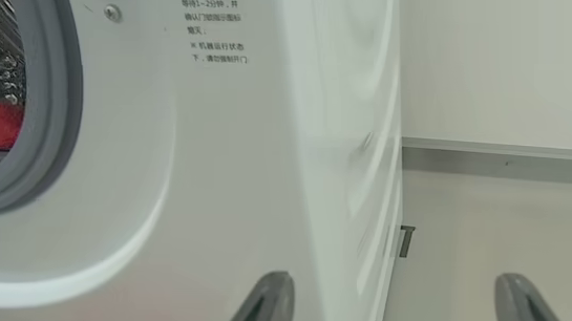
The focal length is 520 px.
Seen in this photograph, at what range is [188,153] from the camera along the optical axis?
0.300m

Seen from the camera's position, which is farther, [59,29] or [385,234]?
[385,234]

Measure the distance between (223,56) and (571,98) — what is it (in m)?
0.680

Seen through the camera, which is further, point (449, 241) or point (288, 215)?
point (449, 241)

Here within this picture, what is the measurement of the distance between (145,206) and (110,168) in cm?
3.1

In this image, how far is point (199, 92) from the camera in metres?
0.279

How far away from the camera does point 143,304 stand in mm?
381

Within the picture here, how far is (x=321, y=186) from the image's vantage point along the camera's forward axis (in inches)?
12.52

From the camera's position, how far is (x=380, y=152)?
1.649ft

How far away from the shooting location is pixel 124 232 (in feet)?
1.204

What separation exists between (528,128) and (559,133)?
0.169 ft

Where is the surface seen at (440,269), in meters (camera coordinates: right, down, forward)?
(0.217, 0.152, 0.696)

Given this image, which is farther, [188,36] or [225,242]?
[225,242]

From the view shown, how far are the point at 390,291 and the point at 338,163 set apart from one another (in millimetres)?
380

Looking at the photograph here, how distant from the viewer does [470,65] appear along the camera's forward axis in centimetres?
78.5

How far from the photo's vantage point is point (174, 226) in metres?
0.332

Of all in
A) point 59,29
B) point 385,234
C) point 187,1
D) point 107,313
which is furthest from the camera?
point 385,234

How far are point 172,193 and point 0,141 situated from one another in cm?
20.9

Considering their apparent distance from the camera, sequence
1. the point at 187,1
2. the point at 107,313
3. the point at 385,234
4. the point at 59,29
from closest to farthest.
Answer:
the point at 187,1, the point at 59,29, the point at 107,313, the point at 385,234

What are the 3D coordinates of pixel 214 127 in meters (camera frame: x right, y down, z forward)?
(-0.037, -0.017, 0.287)

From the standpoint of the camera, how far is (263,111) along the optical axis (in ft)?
0.901

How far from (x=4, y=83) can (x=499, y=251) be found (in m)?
0.666

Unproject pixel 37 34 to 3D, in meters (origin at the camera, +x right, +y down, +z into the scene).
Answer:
(-0.129, -0.065, 0.306)
